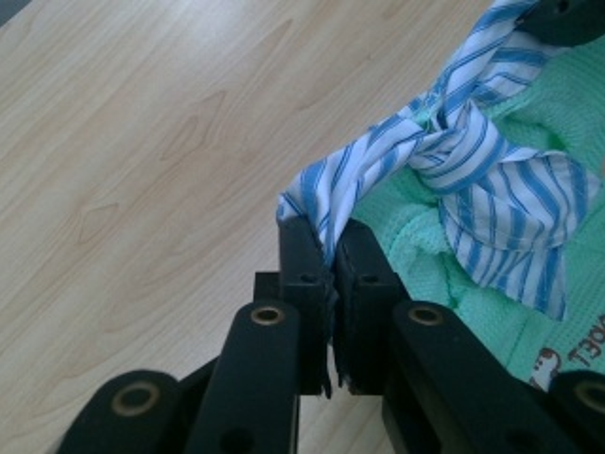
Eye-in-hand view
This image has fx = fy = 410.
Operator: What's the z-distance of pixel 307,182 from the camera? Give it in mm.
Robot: Approx. 97 mm.
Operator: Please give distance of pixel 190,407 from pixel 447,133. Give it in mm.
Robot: Approx. 80 mm.
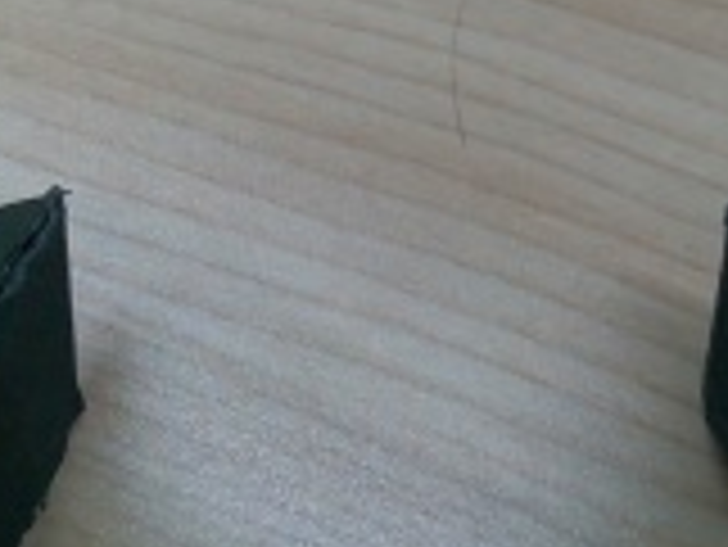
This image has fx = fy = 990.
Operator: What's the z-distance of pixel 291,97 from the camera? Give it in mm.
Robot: Approx. 121 mm.
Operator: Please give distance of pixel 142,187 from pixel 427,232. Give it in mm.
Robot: Approx. 34 mm.
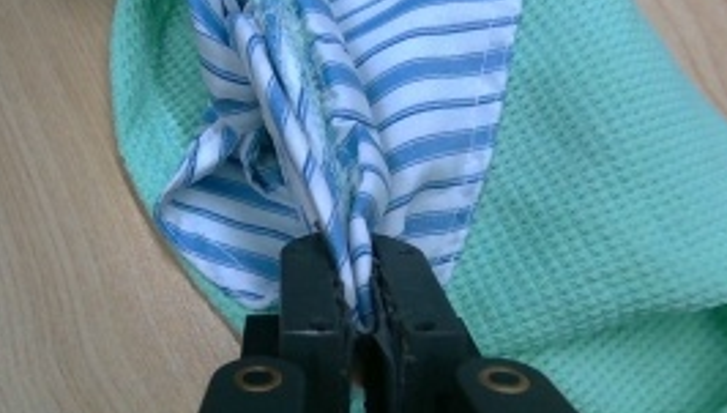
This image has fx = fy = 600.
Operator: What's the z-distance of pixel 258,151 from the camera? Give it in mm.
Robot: Approx. 111 mm.
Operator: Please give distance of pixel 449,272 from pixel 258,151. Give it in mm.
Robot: Approx. 43 mm.
